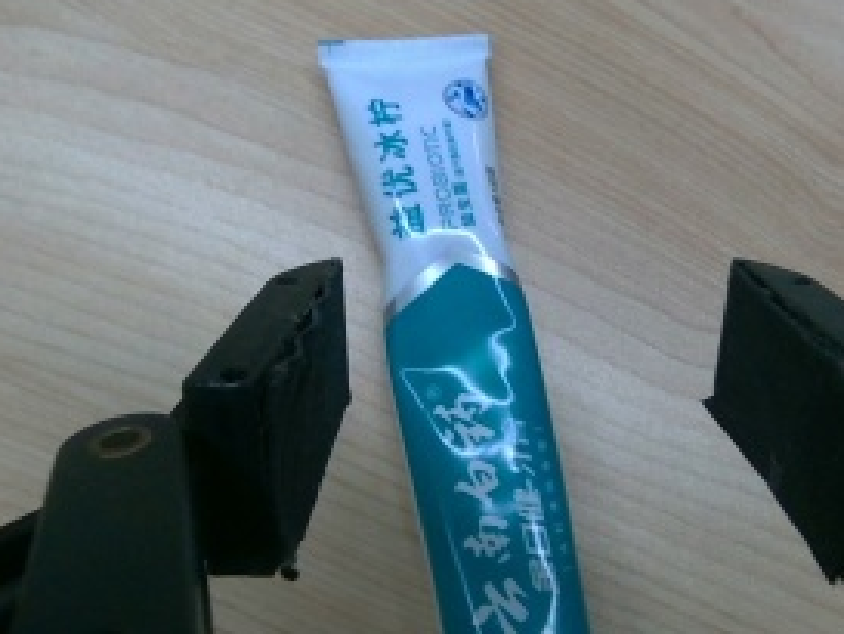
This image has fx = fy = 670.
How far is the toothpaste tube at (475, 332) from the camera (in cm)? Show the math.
Physical size ≈ 3.4 cm
Edges: (387, 348), (530, 323)
Size in pixels = √((530 − 387)² + (348 − 323)²) = 145 px
Depth = focal length × physical size / size in pixels = 670 × 3.4 / 145 = 15.7 cm
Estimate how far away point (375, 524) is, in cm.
16.2
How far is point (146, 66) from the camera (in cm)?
18.1
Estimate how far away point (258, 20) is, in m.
0.187
